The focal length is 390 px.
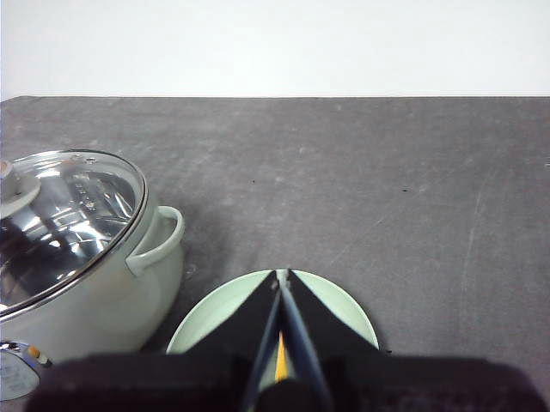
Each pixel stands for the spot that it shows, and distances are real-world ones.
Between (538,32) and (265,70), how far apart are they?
1.539 feet

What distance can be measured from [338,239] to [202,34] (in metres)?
0.525

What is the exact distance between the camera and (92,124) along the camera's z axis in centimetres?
81.4

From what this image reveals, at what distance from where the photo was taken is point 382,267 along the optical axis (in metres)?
0.442

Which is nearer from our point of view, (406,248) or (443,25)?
(406,248)

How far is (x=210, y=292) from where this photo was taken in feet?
1.462

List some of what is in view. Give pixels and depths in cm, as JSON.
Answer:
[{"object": "dark tabletop", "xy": [387, 189], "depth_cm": 54.3}, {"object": "plate", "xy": [215, 313], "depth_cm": 40.7}]

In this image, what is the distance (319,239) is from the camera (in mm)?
488

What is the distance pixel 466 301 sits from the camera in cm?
39.6

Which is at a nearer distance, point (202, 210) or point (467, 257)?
point (467, 257)

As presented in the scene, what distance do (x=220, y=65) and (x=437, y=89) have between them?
16.85 inches

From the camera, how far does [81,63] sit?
0.882m

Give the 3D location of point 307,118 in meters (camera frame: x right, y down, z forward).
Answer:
(0.047, -0.162, 0.722)

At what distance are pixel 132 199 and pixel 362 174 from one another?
326 mm

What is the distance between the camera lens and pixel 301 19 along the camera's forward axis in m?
0.698

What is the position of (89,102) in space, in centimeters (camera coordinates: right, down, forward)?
(-44.5, -23.8, 90.3)

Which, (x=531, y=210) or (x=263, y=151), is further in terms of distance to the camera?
(x=263, y=151)

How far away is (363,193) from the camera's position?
0.543 m
